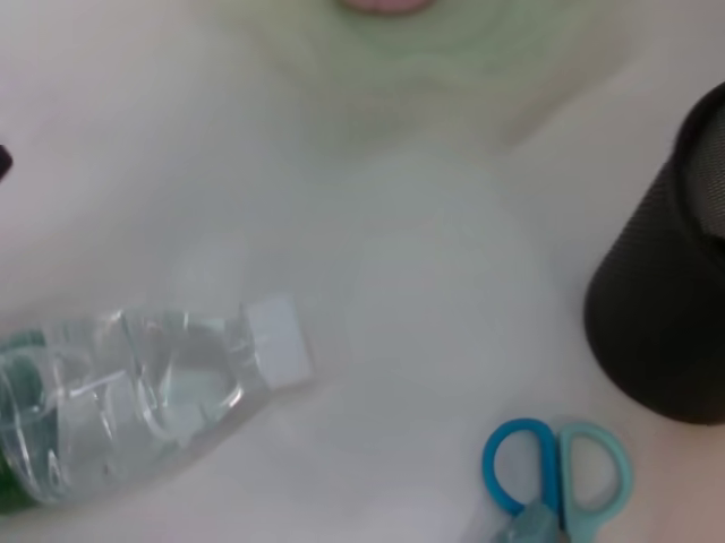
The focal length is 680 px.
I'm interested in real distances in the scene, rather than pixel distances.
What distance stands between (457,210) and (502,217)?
20 millimetres

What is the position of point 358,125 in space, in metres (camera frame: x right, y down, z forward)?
(-0.005, -0.070, 0.324)

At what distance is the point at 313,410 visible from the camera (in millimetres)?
265

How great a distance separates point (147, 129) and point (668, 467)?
0.266 m

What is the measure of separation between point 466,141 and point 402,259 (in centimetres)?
6.8

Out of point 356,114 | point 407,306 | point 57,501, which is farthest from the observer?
point 356,114

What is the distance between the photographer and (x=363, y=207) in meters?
0.304

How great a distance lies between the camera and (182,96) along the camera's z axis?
13.18 inches

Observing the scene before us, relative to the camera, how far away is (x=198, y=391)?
26.4cm

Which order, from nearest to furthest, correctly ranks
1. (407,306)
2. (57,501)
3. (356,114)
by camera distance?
(57,501) < (407,306) < (356,114)

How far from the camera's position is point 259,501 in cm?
25.1

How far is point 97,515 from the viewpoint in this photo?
0.250 m

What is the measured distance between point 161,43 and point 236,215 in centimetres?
11.2

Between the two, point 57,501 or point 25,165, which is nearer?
point 57,501

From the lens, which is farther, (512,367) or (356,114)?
(356,114)

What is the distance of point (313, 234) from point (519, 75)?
0.427 feet

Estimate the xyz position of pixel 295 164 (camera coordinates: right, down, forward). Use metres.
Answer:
(-0.034, -0.050, 0.316)

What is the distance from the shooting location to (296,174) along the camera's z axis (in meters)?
0.313

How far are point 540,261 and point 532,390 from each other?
5.7cm

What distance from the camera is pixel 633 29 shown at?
0.343m

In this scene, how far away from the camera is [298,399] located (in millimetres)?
267

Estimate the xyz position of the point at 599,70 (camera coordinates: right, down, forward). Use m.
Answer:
(0.111, -0.098, 0.333)

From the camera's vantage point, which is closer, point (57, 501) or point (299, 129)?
point (57, 501)
